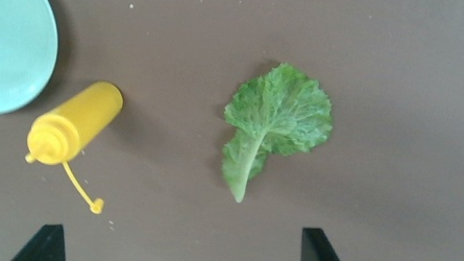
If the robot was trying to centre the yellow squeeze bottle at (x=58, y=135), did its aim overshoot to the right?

yes

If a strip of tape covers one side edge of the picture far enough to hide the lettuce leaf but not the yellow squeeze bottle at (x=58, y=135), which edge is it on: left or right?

right

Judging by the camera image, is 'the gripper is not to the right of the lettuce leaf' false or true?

true

